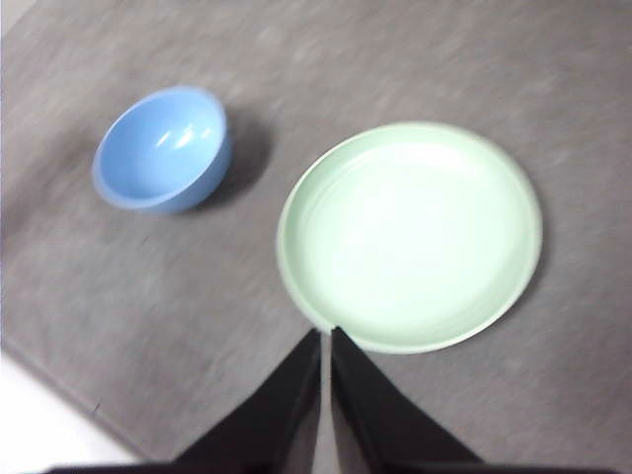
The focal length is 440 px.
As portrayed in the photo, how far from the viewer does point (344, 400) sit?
0.093m

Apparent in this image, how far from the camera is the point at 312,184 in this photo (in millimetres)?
399

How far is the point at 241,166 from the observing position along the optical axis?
17.95 inches

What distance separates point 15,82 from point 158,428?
55.4cm

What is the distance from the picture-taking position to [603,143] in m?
0.365

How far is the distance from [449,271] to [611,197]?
136mm

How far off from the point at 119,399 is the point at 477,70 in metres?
0.439

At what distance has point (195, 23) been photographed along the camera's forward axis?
58.4 cm

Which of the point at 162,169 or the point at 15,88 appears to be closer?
the point at 162,169

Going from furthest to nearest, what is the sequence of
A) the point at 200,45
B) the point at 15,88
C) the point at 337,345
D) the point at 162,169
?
the point at 15,88, the point at 200,45, the point at 162,169, the point at 337,345

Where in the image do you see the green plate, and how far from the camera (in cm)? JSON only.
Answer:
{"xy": [410, 235], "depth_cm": 36.9}

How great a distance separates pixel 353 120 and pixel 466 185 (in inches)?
5.29

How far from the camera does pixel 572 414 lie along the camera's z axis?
0.949 ft

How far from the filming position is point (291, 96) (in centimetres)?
48.1

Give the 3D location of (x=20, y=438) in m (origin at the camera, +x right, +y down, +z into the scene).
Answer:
(-0.261, 0.175, 0.382)

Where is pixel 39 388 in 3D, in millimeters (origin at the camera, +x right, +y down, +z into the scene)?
(-255, 137, 399)

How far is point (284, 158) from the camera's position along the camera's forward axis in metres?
0.445

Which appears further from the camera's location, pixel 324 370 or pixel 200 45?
pixel 200 45
